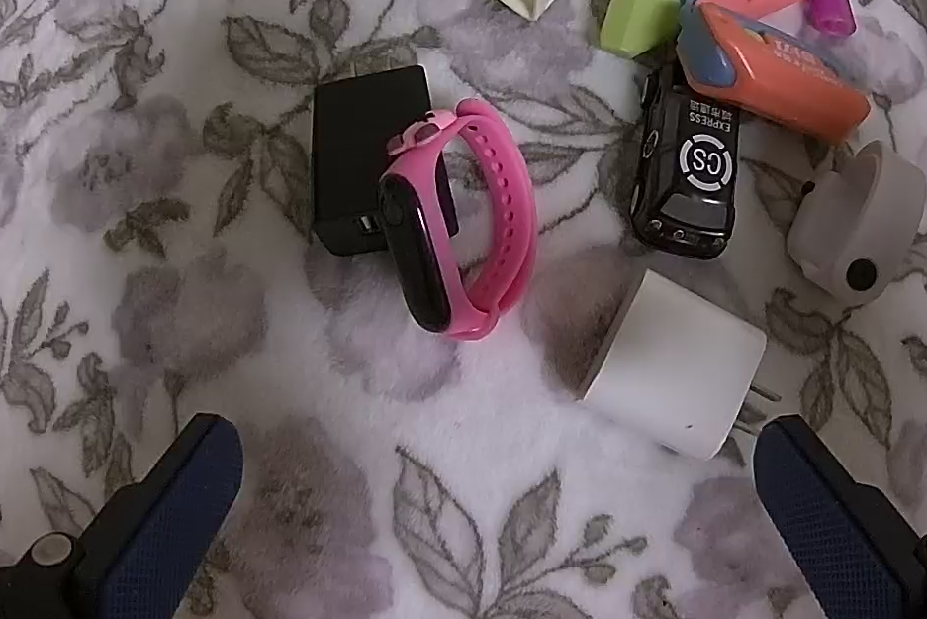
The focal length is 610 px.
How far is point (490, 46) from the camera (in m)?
0.22
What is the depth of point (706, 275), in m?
0.19
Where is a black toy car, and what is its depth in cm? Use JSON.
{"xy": [689, 169], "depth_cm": 17.4}
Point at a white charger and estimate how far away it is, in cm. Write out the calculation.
Pixel: (676, 368)
Edges: (642, 432), (711, 302)
Apparent span = sqrt((711 - 642)^2 + (432 - 302)^2) = 147 px
True span: about 4.1 cm
Depth = focal length * true span / apparent span = 610 * 4.1 / 147 = 17.0 cm
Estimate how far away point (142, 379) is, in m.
0.18
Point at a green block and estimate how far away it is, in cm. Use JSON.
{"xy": [641, 11], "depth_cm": 20.3}
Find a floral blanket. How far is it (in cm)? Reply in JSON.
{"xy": [497, 604], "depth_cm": 16.1}
